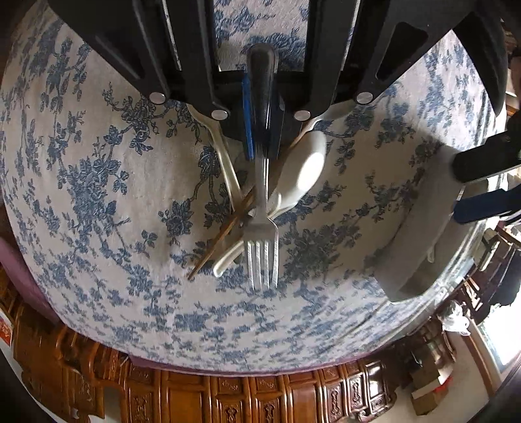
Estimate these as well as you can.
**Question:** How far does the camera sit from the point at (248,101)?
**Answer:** 7.3 centimeters.

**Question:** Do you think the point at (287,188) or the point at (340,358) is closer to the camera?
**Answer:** The point at (287,188).

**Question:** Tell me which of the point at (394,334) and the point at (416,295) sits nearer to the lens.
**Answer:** The point at (416,295).

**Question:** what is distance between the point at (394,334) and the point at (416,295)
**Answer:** 50.7 centimeters.

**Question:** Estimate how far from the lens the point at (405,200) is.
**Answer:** 18.5 centimeters.

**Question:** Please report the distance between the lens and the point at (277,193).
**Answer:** 13.7 centimeters.

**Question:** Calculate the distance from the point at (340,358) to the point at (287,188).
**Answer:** 67.9 centimeters.

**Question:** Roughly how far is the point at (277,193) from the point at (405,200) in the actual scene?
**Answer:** 15.9 centimeters.

